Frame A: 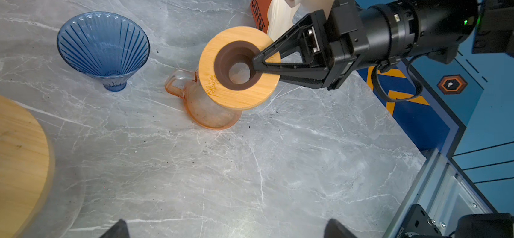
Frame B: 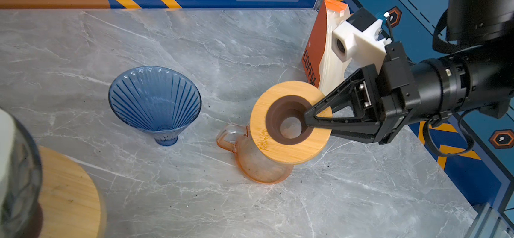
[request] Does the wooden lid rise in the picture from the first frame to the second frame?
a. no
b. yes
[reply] a
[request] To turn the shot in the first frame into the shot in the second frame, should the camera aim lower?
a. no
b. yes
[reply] a
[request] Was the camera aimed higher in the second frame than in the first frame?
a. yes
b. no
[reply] a
